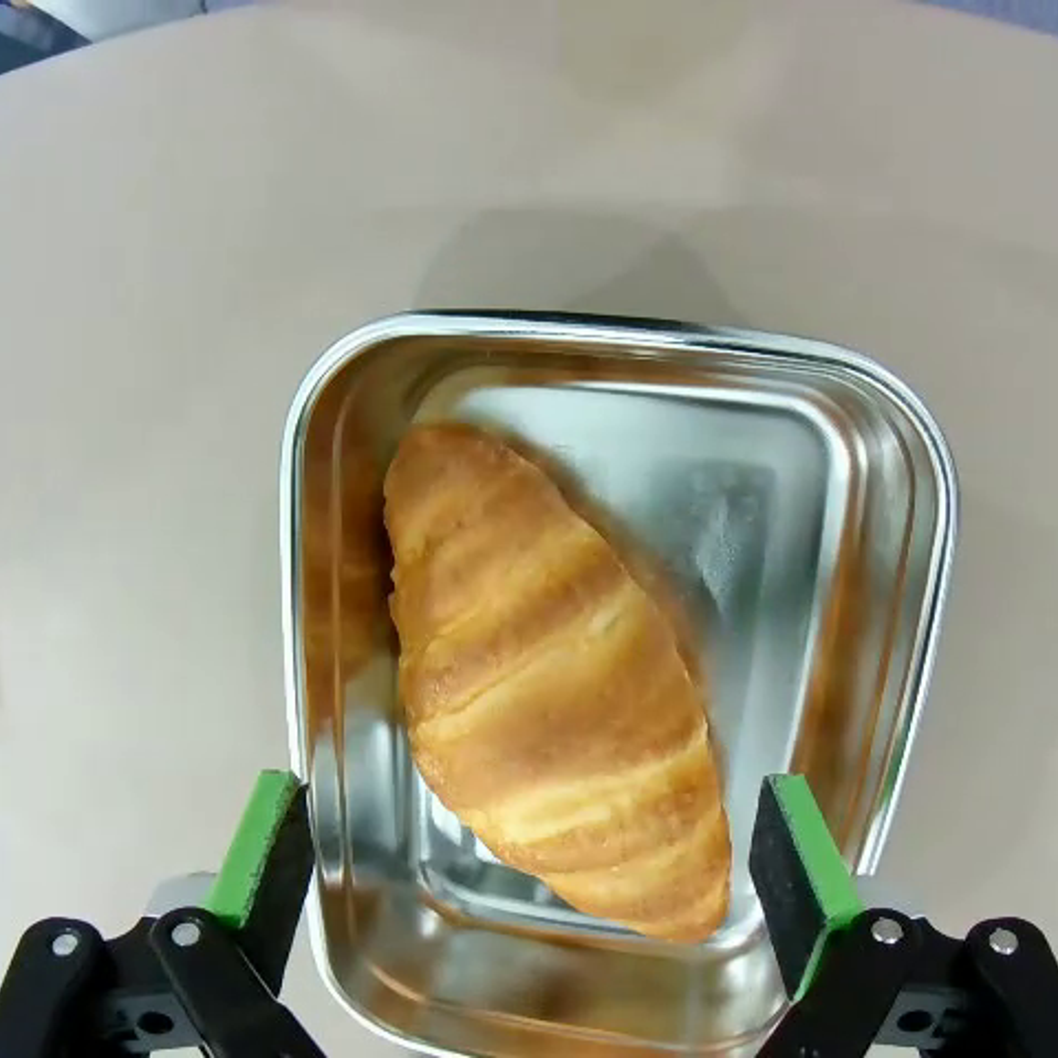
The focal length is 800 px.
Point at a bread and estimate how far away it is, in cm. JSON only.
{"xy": [554, 671], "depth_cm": 16.3}
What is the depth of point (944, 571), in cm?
12.7
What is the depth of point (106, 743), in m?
0.256
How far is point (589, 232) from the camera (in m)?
0.177
